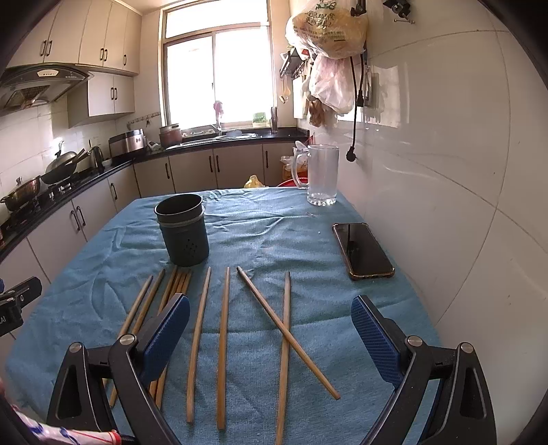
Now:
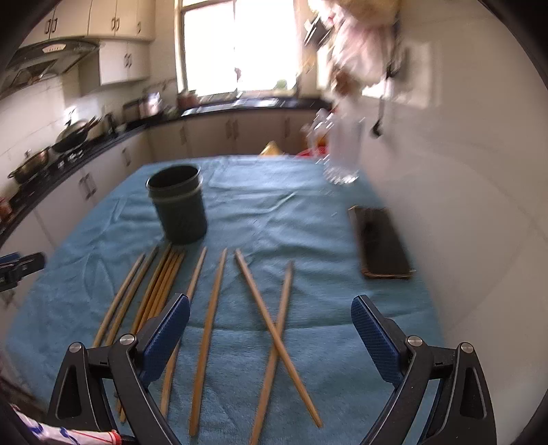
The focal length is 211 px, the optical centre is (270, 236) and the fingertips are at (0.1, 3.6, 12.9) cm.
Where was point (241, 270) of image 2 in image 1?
[245, 283]
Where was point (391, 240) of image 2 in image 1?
[373, 247]
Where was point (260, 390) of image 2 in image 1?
[278, 377]
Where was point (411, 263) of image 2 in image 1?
[392, 264]
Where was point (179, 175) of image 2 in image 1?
[182, 203]
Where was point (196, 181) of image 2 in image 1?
[200, 207]
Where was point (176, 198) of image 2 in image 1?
[183, 223]
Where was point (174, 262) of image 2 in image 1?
[183, 281]
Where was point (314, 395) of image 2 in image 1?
[326, 376]
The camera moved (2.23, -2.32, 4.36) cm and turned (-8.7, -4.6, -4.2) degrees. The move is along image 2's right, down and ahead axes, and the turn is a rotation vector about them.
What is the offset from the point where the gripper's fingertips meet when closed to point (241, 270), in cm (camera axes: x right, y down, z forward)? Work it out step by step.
Same point in image 1: (245, 283)
Lens distortion: small
Without the rotation = (245, 283) rotated by (8.7, 4.6, 4.2) degrees = (260, 249)
Shift in y = 249 - 270 = -21 px
Pixels from centre = 249 - 236 = 13 px
Depth = (focal length × move down - pixels from centre × move ahead) / shift = (211 × (-2.32) - 13 × 4.36) / (-21) = (-489.52 - 56.68) / (-21) = -546.2 / (-21) = 26.0 cm
Right of the camera = (x - centre x) × depth / focal length = (241 - 270) × 26.0 / 211 = -3.6 cm
Down from the camera = (y - centre y) × depth / focal length = (270 - 236) × 26.0 / 211 = 4.2 cm
From the fingertips = (right, down, depth) - fingertips = (-3.6, 4.2, 26.0) - (0.1, 3.6, 12.9) = (-3.7, 0.6, 13.1) cm
Between the fingers? no
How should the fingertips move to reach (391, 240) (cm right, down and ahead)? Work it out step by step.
Same point in image 1: (373, 247)
Lens distortion: too large to triangulate
Estimated depth ≈ 28.8 cm
Right of the camera ≈ 18.9 cm
Down from the camera ≈ 0.5 cm
From the fingertips = (right, down, depth) - fingertips = (18.9, 0.5, 28.8) - (0.1, 3.6, 12.9) = (18.8, -3.1, 15.9) cm
Between the fingers? no
